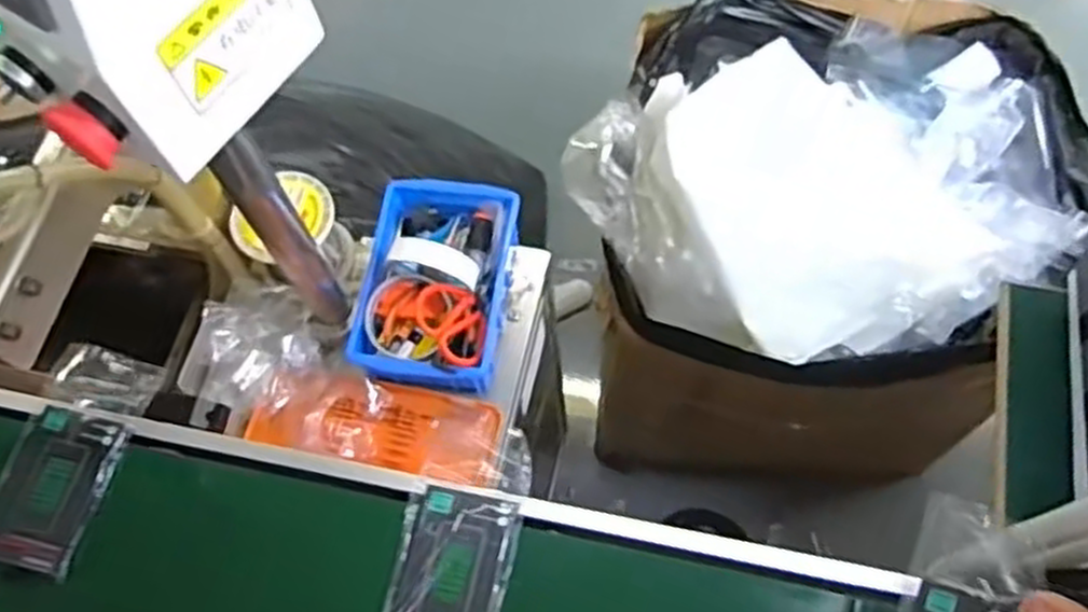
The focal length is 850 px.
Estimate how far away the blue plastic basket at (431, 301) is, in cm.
85.1
